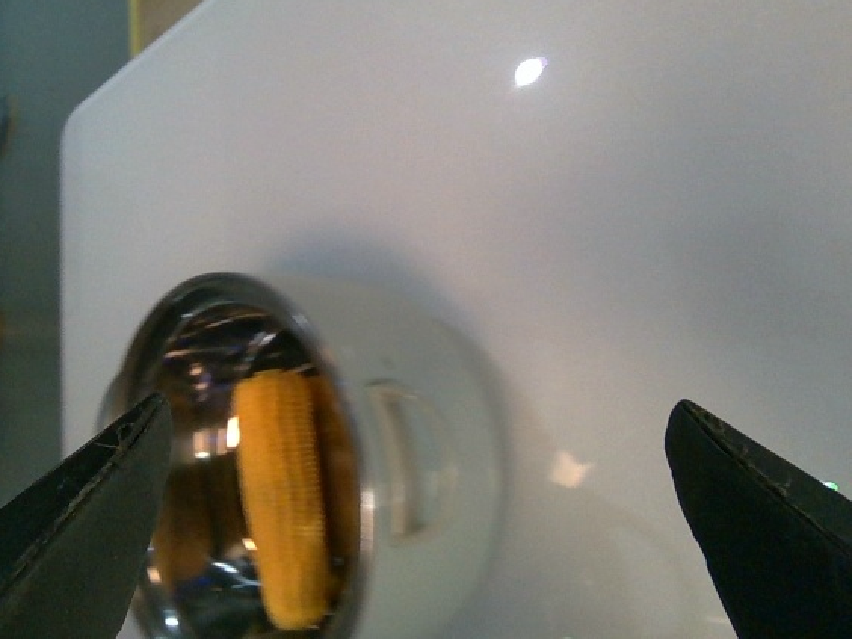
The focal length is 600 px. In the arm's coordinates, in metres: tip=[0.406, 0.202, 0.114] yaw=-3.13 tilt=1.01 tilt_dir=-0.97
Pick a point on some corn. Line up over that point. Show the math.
Corn: pixel (280, 473)
Where the gripper would land: (742, 439)
Offset right in the image ≈ -0.229 m
Offset up in the image ≈ -0.023 m
Image right, in the arm's axes = (cos(yaw), sin(yaw)) = (cos(-3.13), sin(-3.13)) = (-1.000, -0.012)
Image up, in the arm's axes = (-sin(yaw), cos(yaw)) = (0.012, -1.000)
Move = offset right × image right + offset up × image up = -0.229 × (-1.000, -0.012) + (-0.023) × (0.012, -1.000) = (0.229, 0.026) m
New position = tip + move = (0.406, 0.202) + (0.229, 0.026) = (0.635, 0.228) m
Length of the move = √(0.229² + 0.026²) = 0.230 m
Lined up already (within 0.02 m)? 0.230 ≥ 0.02, so no
